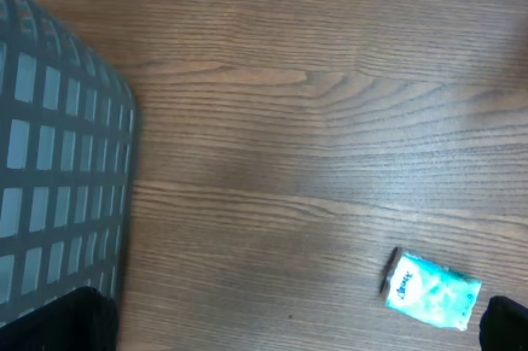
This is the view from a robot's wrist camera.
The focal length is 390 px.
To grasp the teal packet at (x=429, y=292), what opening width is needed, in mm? 49 mm, roughly.
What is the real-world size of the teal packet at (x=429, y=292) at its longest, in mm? Roughly 76 mm.
